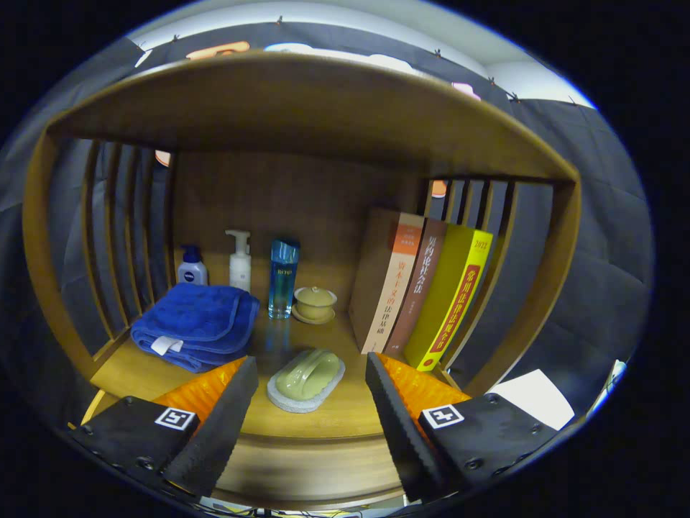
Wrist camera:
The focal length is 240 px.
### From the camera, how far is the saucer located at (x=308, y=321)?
About 45.4 centimeters.

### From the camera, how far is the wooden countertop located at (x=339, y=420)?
About 23.3 centimeters.

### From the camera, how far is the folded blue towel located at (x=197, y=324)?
About 28.0 centimeters.

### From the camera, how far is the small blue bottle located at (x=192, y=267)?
About 40.9 centimeters.

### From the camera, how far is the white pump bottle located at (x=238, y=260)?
About 43.5 centimeters.

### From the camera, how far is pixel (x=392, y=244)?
About 34.1 centimeters.

